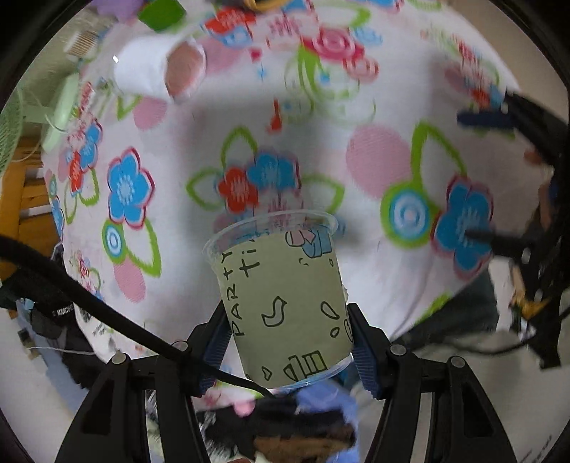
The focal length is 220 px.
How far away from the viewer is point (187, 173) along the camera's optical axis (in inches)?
6.86

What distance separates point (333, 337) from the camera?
0.08 metres

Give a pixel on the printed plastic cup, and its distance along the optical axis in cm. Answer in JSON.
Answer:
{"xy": [281, 302], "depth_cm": 8.1}

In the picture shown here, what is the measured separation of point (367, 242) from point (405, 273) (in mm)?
45

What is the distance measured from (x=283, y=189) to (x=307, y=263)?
94 mm

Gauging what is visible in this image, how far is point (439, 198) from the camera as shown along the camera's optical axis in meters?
0.15

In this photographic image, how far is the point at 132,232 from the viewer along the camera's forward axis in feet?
0.64

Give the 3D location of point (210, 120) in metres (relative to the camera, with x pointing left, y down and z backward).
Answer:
(0.068, -0.113, -0.161)

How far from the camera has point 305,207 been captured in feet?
0.55

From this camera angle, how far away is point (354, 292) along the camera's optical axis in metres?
0.18

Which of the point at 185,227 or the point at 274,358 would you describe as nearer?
the point at 274,358

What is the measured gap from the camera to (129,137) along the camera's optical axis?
174 millimetres

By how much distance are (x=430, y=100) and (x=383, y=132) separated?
0.213ft

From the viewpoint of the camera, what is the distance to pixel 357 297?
17.7 cm

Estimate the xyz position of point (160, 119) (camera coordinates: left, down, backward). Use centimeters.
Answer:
(12.7, -12.9, -16.5)

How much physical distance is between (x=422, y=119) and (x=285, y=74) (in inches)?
4.82
